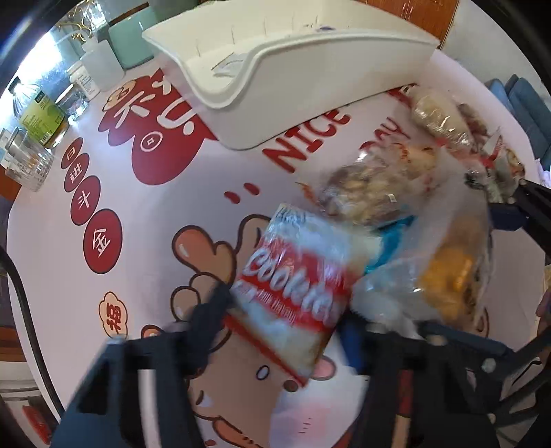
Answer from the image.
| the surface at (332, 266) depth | 99 mm |
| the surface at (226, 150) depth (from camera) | 158 mm |
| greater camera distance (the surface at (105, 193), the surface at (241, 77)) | the surface at (105, 193) |
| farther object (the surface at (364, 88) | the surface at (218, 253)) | the surface at (364, 88) |
